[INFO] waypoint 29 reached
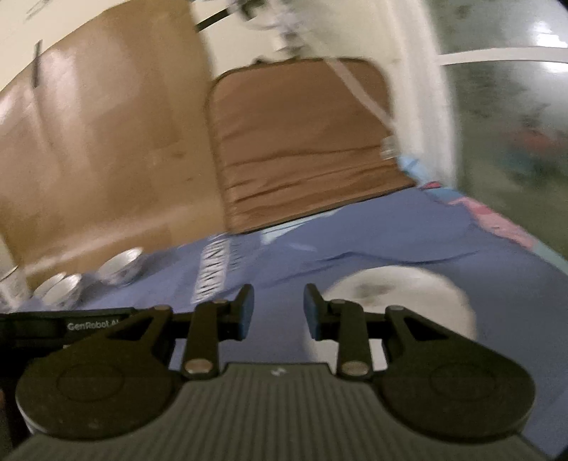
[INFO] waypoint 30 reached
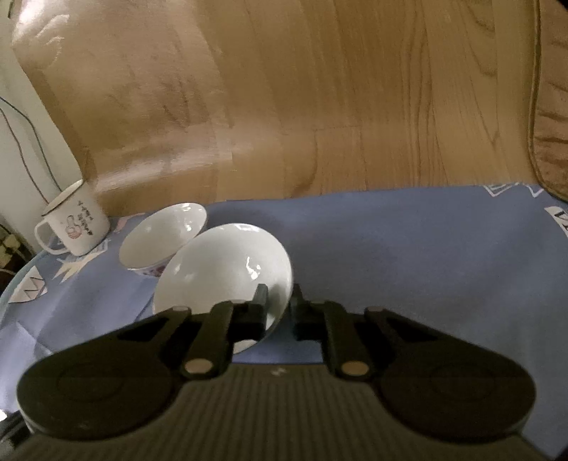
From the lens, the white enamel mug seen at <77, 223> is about 29.2 cm away.
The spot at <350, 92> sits 24.5 cm from the camera.
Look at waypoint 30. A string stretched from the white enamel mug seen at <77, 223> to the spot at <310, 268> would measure 32.5 cm.
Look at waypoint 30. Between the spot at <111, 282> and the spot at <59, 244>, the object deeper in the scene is the spot at <59, 244>.
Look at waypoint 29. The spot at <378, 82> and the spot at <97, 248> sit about 72.2 cm from each other.
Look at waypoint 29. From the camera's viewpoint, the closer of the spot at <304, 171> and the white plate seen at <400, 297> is the white plate seen at <400, 297>.
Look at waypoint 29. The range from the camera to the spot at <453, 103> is 41.6 cm.
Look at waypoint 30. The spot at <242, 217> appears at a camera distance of 26.4 cm.
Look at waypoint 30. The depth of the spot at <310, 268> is 19.4 cm.
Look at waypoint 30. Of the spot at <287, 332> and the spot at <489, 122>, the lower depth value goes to the spot at <287, 332>.
